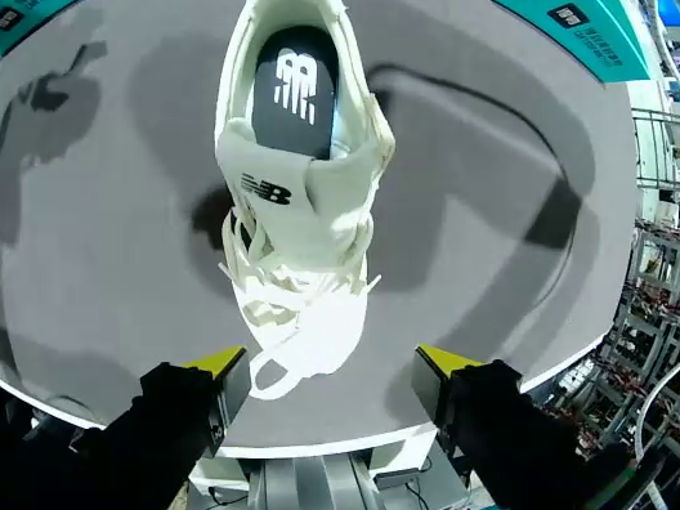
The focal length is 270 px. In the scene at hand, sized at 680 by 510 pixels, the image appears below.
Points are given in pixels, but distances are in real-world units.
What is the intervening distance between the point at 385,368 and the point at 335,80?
288 mm

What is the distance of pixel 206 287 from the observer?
0.226 m

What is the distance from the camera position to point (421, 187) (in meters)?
0.244

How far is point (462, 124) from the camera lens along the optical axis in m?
0.236

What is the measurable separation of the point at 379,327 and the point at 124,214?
0.276m

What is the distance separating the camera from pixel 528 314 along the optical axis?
32.9 cm

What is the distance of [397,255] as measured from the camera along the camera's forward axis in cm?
25.6

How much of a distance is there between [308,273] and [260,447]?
0.974 feet

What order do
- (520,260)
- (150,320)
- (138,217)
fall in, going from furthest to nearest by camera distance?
(520,260), (150,320), (138,217)

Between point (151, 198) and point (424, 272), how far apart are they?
270 millimetres

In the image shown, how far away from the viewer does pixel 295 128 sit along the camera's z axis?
172 millimetres

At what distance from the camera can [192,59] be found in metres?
0.170

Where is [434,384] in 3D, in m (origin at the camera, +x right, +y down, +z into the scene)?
(0.033, 0.045, 0.084)

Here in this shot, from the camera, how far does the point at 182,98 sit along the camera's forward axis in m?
0.179

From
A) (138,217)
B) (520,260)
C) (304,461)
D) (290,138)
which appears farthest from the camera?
(304,461)

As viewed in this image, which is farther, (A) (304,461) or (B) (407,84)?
(A) (304,461)

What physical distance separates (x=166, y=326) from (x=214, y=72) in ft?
0.799

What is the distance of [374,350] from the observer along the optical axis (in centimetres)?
28.0

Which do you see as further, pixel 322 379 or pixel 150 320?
pixel 322 379

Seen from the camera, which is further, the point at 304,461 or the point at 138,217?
the point at 304,461

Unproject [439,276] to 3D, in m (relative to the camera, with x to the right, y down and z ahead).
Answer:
(0.105, 0.022, 0.273)

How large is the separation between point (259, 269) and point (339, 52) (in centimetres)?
13.6

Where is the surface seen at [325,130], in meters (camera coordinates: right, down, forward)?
(-0.010, -0.085, 0.174)
